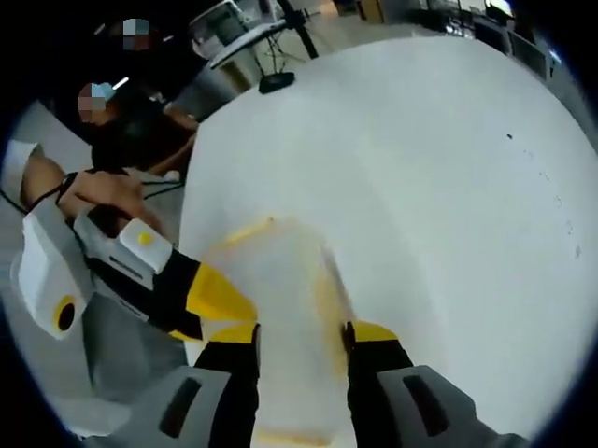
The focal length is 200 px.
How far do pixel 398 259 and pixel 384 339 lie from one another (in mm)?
116

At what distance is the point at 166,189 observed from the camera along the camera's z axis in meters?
0.361

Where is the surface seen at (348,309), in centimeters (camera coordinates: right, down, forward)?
(4.6, 7.8, 17.9)

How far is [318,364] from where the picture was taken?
16.1cm

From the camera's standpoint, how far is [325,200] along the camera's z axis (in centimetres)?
23.3

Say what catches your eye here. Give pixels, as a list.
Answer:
- person [140, 131]
- container [280, 288]

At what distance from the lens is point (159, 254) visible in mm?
84

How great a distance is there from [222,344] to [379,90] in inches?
16.01

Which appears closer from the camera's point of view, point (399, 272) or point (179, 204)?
point (399, 272)

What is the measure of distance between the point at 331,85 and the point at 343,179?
25.7 cm

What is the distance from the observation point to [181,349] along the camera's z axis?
0.806ft

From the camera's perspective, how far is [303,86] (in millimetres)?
363

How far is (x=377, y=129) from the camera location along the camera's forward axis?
0.795ft

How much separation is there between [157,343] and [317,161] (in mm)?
380

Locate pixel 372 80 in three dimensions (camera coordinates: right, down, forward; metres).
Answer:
(0.140, -0.295, 0.291)

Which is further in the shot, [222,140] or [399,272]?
[222,140]

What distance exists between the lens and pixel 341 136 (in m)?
0.261

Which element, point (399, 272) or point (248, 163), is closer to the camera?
point (399, 272)
